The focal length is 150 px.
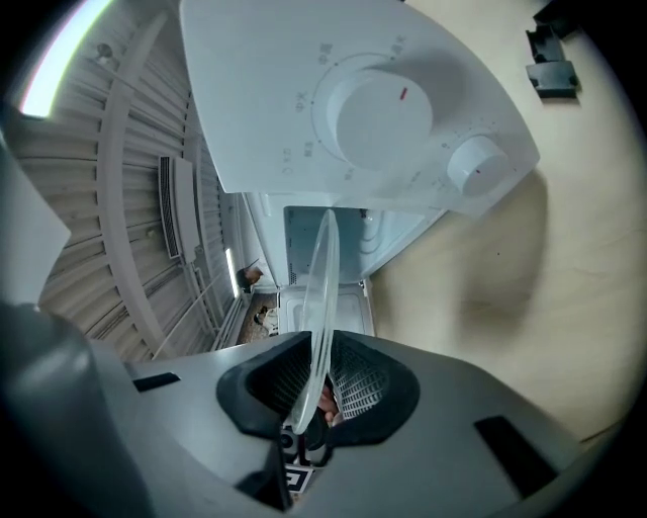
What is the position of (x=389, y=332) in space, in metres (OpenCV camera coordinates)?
(0.166, 0.183, 0.333)

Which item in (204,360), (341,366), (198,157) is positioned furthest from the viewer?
(198,157)

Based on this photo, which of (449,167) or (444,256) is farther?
(444,256)

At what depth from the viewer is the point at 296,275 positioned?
41.6cm

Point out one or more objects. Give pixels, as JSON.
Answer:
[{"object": "control panel", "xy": [304, 60]}, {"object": "plate", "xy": [324, 289]}]

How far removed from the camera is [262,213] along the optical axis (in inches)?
5.74

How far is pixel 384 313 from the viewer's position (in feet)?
1.175

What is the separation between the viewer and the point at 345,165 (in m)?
0.073

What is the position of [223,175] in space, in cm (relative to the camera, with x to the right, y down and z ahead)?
(-5.1, -4.3, 6.7)

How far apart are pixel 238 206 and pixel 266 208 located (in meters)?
4.164

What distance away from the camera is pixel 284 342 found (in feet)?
0.281

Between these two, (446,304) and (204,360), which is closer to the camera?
(204,360)

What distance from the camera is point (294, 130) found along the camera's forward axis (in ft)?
0.175

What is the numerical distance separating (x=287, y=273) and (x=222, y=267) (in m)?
4.198

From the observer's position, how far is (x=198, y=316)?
2519 mm

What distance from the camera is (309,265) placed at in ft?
1.457

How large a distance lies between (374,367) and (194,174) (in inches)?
134.74

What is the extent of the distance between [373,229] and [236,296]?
4498 mm
